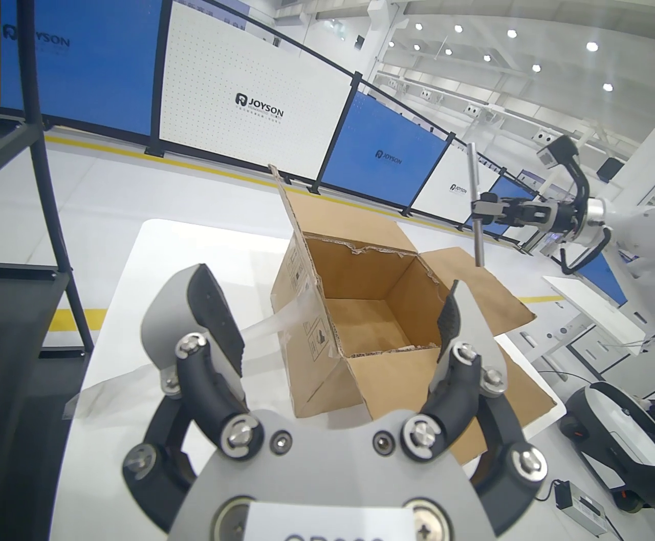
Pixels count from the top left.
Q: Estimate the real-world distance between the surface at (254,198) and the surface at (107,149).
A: 115 cm.
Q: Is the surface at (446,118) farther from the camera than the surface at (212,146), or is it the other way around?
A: The surface at (446,118).
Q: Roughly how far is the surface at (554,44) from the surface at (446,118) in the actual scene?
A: 225 cm.
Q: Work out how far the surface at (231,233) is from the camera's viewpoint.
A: 60 cm.
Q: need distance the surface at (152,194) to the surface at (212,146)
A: 76 cm.
